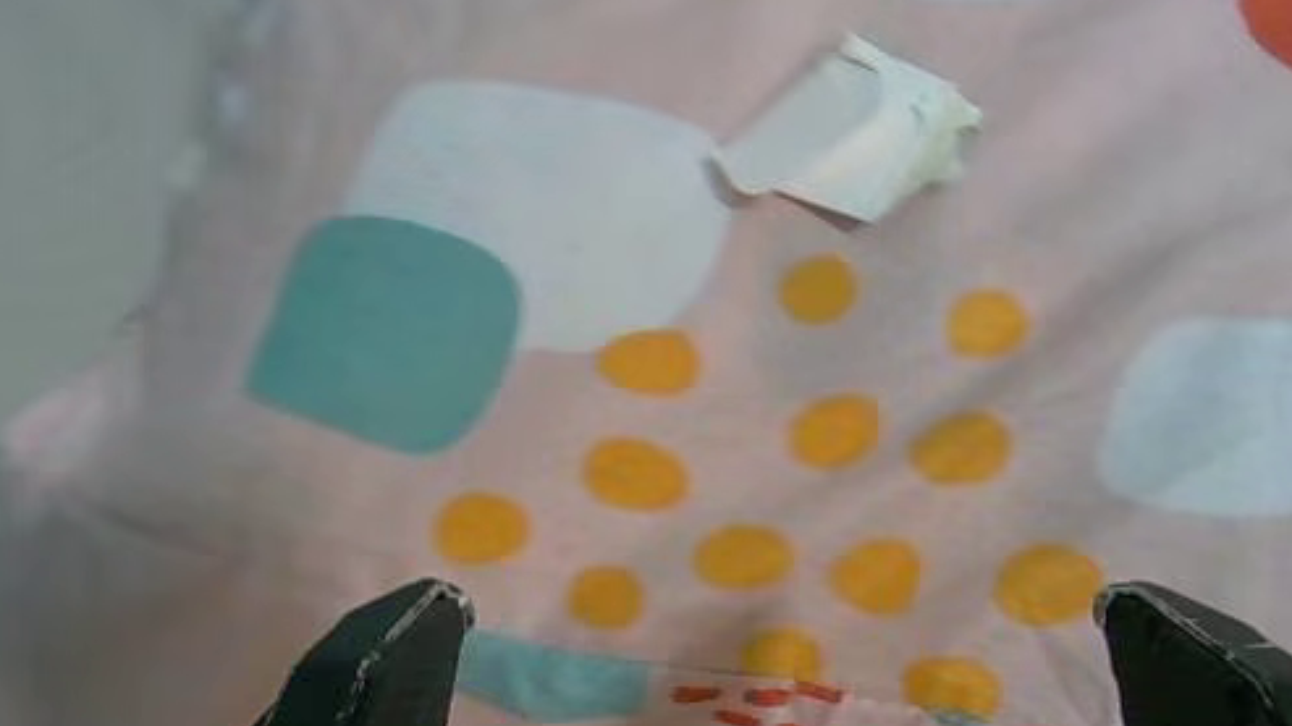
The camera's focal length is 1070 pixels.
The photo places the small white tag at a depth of 196 millimeters.
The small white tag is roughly 35 millimeters across.
